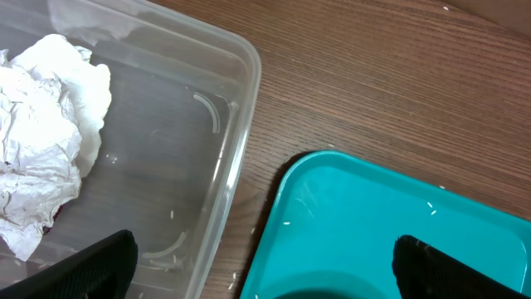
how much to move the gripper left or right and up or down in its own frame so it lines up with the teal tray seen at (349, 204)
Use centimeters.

right: 8.2, down: 9.0

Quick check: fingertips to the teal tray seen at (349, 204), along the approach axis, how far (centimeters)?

14.1

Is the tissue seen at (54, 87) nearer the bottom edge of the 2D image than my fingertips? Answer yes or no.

No

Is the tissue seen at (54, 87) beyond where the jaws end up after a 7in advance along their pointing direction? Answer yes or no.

No

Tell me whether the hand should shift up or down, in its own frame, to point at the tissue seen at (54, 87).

up

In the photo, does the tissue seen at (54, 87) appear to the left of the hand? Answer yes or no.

Yes

